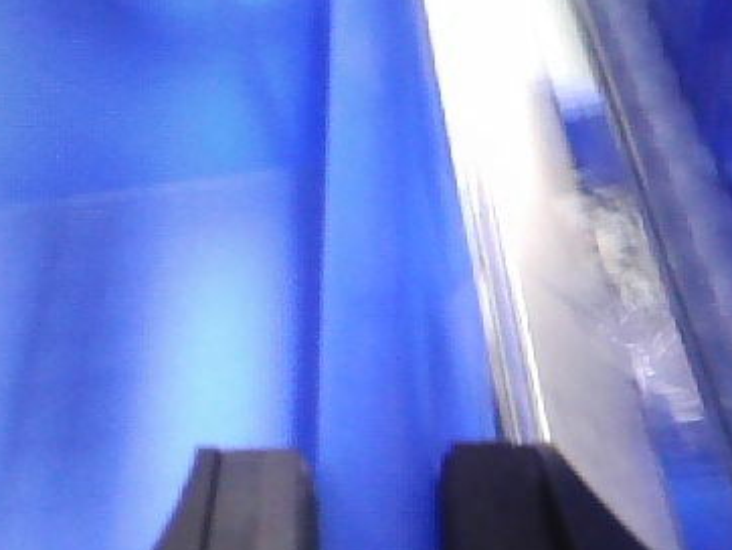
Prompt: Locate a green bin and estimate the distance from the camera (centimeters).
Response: not in the image

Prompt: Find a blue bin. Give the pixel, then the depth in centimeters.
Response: x=23, y=191, 39.1 centimeters

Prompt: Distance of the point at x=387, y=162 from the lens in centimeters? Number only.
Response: 19.1

